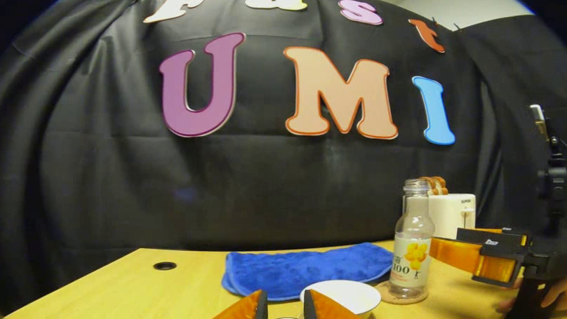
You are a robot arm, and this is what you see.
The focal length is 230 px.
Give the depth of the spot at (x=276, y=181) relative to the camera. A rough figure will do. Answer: ~0.56 meters
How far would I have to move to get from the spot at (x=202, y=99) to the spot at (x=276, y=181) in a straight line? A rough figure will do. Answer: ~0.32 meters
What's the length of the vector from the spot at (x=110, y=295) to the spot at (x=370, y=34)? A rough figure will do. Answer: ~1.09 meters
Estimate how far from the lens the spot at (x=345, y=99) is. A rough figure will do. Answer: ~0.60 meters
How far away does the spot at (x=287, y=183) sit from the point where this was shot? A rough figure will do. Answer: ~0.56 meters
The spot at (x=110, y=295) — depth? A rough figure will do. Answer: ~0.21 meters
